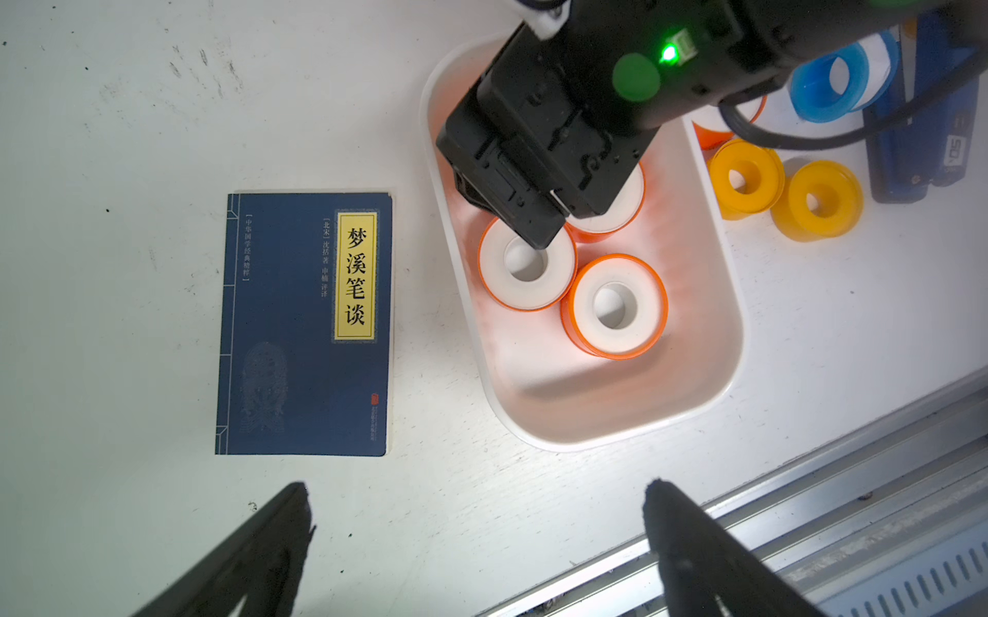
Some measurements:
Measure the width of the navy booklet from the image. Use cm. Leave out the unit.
13
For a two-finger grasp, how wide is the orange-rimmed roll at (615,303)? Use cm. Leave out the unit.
7
